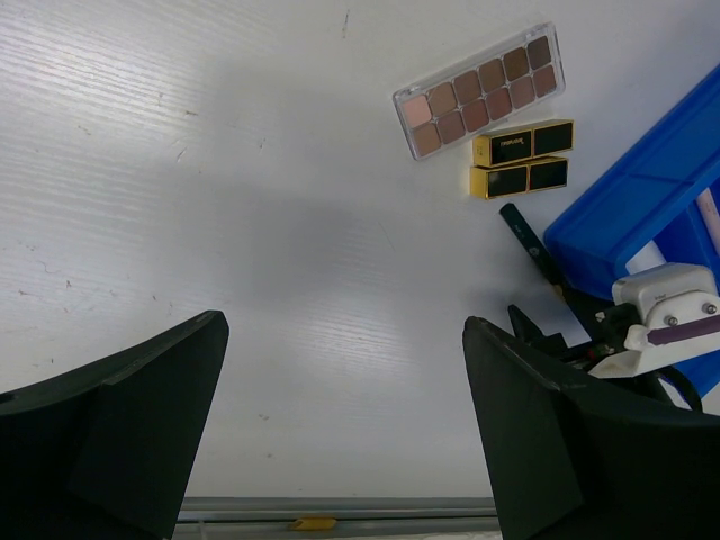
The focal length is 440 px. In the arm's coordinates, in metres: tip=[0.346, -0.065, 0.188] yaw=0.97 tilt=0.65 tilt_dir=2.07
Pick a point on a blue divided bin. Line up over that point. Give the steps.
Blue divided bin: at (641, 203)
Spot straight below the gripper: (270, 224)
Error right in the picture ≈ 0.272 m
Error up in the picture ≈ 0.013 m
Picture right, in the arm's axes = (cos(yaw), sin(yaw)) = (cos(0.97), sin(0.97)) = (0.565, 0.825)
Picture up, in the arm's axes = (-sin(yaw), cos(yaw)) = (-0.825, 0.565)
Move = error right * picture right + error up * picture up = 0.272 * (0.565, 0.825) + 0.013 * (-0.825, 0.565) = (0.143, 0.232) m
Target = tip + move = (0.346, -0.065) + (0.143, 0.232) = (0.489, 0.167) m
Length of the move = sqrt(0.143^2 + 0.232^2) = 0.273 m
Lined up to begin with (within 0.02 m)? 0.273 >= 0.02, so no
